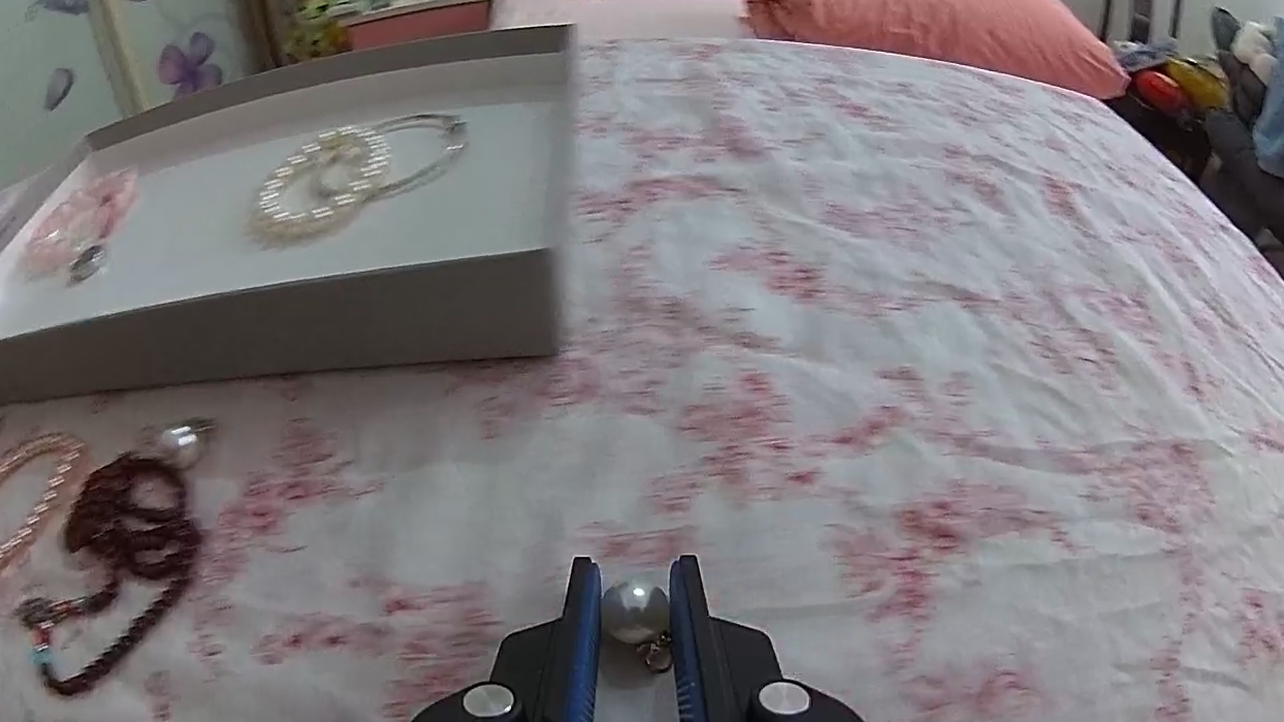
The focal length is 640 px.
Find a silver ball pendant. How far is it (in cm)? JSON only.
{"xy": [634, 606], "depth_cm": 12.1}
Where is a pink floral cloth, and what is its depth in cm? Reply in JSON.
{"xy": [972, 411], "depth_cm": 16.0}
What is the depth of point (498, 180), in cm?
23.3
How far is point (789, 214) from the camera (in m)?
0.220
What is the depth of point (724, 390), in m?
0.165
